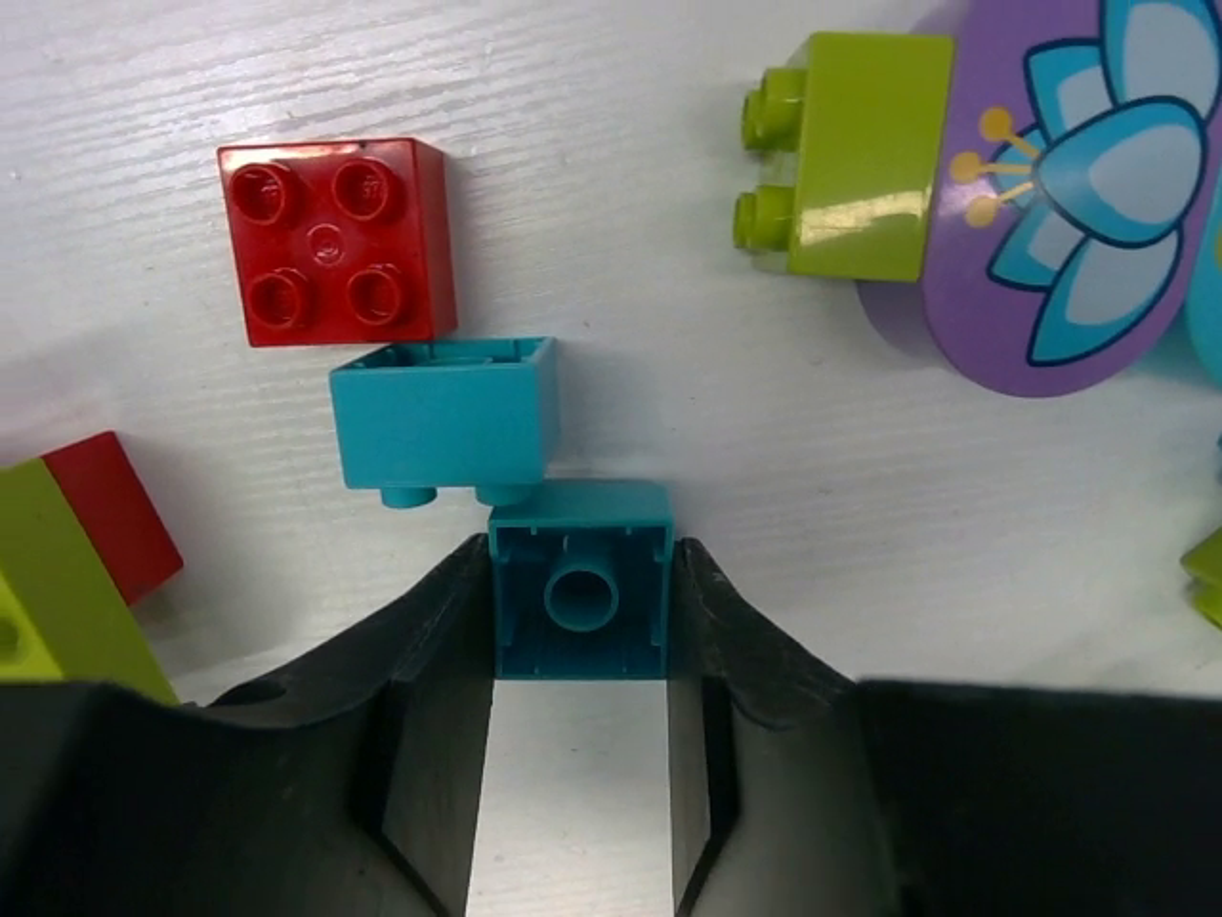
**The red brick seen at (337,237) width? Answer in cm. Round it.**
roughly 3 cm

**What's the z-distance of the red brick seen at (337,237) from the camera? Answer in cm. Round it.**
roughly 12 cm

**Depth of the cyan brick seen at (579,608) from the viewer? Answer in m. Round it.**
roughly 0.13 m

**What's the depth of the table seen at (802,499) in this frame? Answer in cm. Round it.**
roughly 15 cm

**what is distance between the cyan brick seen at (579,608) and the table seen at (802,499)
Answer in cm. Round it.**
roughly 5 cm

